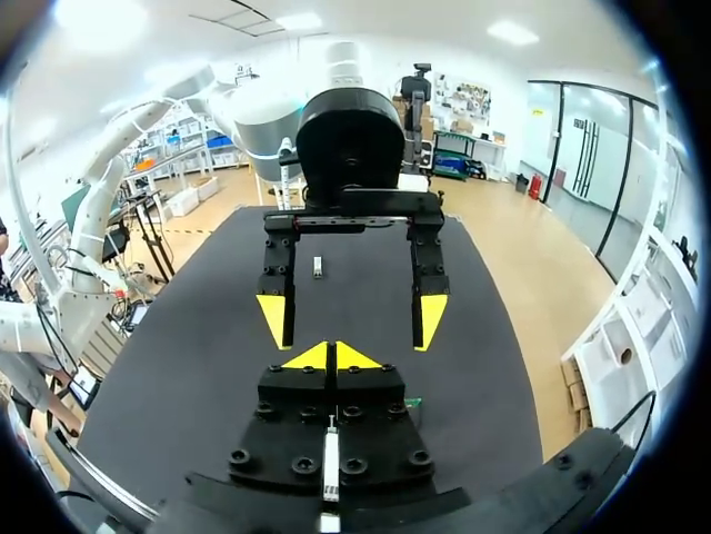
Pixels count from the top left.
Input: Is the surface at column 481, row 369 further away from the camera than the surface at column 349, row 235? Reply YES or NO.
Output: NO
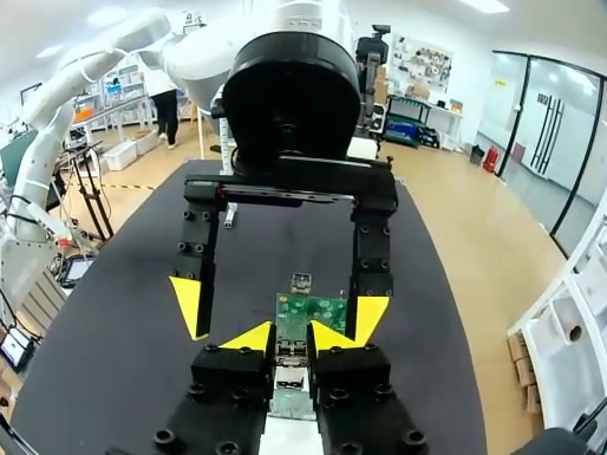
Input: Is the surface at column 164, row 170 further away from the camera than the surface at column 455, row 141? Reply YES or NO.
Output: NO
